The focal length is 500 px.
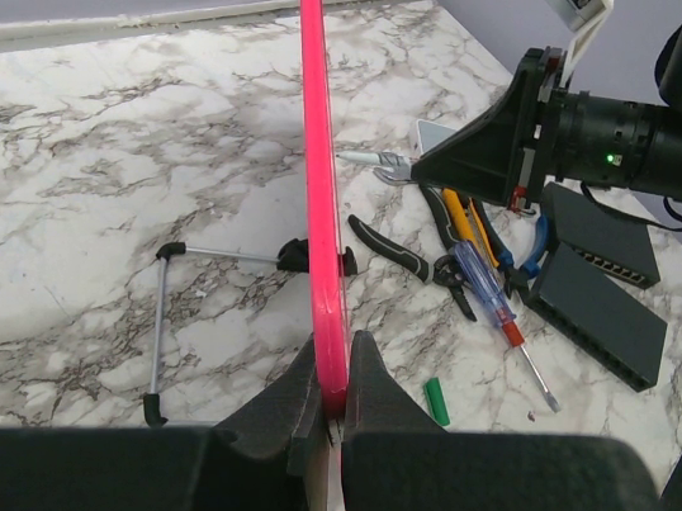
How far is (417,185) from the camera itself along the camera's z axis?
1.899 ft

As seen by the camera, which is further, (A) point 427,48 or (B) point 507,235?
(A) point 427,48

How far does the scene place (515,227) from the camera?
0.598m

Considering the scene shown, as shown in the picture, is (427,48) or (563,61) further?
(427,48)

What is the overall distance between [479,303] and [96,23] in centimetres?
50.5

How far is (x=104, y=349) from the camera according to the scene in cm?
36.3

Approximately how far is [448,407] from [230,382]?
18.9cm

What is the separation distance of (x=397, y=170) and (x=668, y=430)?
0.409m

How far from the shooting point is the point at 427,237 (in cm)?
53.8

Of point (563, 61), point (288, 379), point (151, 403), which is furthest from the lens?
point (151, 403)

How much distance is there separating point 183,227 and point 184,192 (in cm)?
4.0

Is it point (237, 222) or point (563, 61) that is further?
point (237, 222)

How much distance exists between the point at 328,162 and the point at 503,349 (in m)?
0.421

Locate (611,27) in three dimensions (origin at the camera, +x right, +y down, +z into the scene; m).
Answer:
(0.394, -0.332, 0.713)

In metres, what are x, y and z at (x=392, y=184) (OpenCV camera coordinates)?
(0.058, -0.080, 0.565)

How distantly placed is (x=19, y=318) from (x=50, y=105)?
8.47 inches

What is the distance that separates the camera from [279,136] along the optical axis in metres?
0.546

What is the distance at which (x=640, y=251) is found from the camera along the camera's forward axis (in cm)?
62.0

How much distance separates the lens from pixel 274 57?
2.034ft

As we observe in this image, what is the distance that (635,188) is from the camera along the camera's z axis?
0.323 m

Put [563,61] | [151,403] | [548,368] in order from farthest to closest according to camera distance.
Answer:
1. [548,368]
2. [151,403]
3. [563,61]

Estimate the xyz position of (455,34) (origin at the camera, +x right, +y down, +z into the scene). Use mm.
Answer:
(189, -361, 821)

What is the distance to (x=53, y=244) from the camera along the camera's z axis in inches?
15.55
